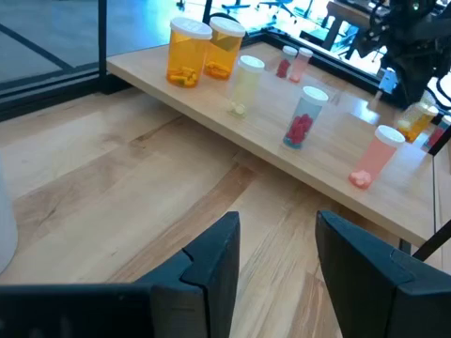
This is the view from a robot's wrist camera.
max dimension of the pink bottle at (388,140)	6.4 centimetres
